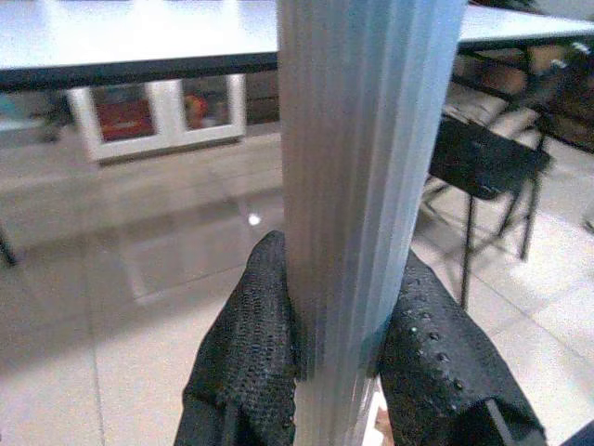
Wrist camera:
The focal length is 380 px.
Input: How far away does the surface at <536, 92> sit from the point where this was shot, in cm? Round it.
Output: 85
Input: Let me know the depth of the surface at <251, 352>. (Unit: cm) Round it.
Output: 6
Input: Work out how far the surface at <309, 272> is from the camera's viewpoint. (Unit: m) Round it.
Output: 0.06
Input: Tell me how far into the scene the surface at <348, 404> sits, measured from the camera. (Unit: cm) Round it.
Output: 8
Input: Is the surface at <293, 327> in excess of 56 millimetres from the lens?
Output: yes
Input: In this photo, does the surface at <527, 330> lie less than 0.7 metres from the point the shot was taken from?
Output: no
